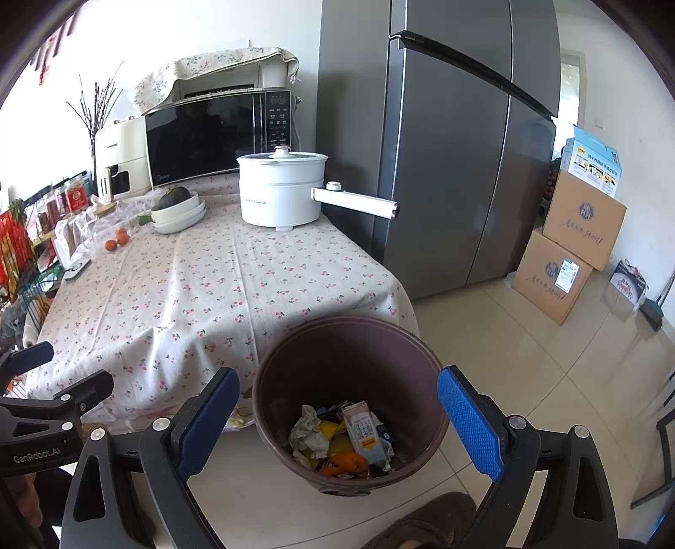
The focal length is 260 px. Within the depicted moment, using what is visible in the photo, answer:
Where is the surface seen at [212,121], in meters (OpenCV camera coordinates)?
(-0.357, -0.497, 0.546)

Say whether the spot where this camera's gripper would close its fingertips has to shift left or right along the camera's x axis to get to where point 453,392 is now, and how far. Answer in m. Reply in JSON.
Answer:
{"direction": "right", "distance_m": 0.044}

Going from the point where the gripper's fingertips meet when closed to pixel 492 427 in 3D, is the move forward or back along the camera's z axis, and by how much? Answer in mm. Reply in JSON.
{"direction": "back", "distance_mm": 65}

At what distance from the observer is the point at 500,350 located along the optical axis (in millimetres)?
714

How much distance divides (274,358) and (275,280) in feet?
0.454

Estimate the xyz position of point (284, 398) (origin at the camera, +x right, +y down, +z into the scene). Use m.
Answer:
(-0.088, 0.164, 0.394)

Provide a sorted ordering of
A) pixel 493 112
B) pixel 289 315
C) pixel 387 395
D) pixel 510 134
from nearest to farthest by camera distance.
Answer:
1. pixel 289 315
2. pixel 387 395
3. pixel 493 112
4. pixel 510 134

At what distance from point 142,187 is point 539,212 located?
1.707 metres

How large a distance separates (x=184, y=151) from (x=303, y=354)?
66.2 cm

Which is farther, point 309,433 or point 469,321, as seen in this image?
point 469,321

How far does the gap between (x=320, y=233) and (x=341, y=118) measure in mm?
435

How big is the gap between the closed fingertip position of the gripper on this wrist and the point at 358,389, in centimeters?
39.4

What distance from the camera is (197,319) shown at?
328 millimetres

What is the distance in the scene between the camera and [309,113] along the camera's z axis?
86.8 centimetres

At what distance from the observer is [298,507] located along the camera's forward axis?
380 millimetres

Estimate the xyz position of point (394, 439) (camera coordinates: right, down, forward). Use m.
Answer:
(0.110, 0.281, 0.452)

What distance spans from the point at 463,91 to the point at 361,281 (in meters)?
0.563

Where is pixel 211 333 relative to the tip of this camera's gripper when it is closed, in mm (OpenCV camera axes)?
(-170, 12, 185)

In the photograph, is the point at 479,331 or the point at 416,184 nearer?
the point at 416,184

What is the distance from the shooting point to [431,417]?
316 mm

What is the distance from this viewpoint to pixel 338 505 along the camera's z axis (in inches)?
15.36

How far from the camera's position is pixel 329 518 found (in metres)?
0.367

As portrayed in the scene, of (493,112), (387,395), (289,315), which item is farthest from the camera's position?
(493,112)

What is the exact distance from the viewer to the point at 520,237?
36.27 inches

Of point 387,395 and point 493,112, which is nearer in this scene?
point 387,395

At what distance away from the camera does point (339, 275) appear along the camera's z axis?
446 mm

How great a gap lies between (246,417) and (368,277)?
0.328m
